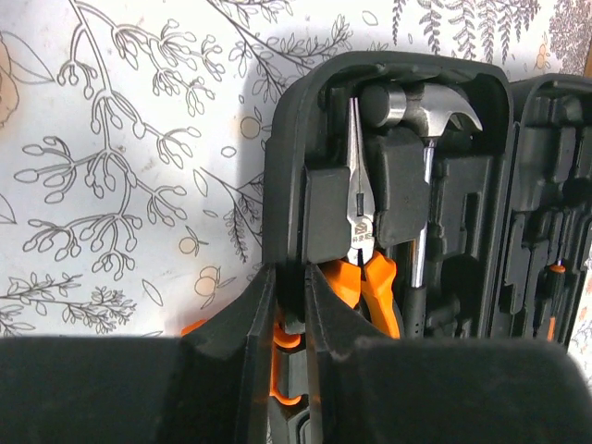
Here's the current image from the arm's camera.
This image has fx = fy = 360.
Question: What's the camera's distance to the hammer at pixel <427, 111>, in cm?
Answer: 16.1

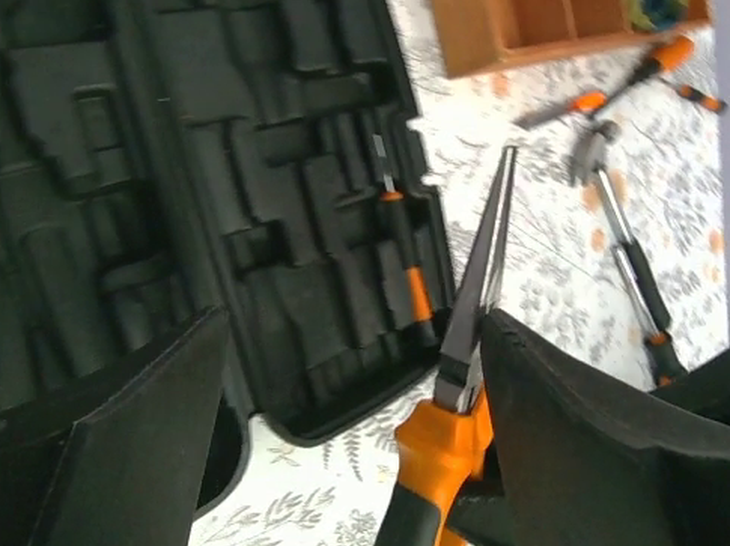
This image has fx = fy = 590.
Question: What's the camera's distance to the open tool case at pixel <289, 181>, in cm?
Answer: 29.7

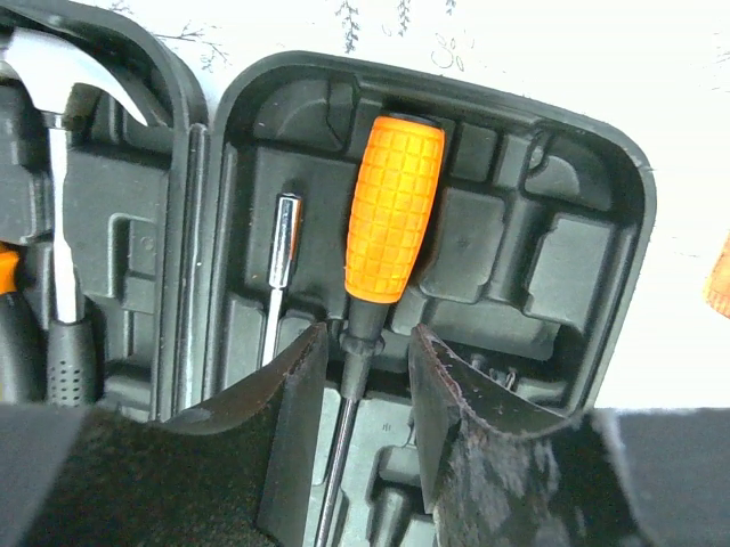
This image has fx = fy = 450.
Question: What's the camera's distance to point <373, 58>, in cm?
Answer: 16.2

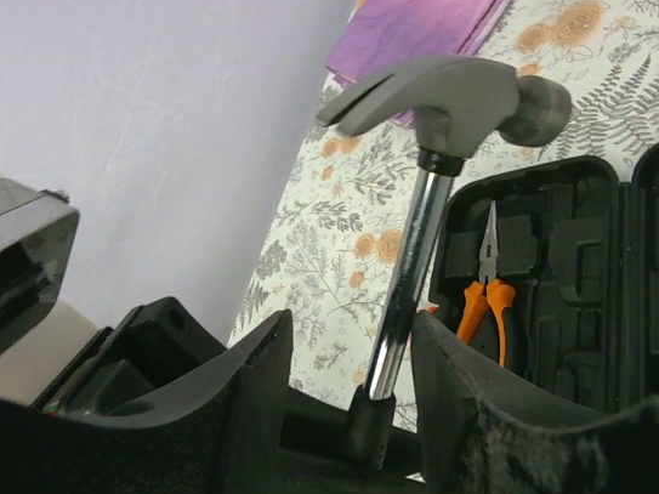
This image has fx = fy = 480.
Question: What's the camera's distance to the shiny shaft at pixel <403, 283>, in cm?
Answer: 13.9

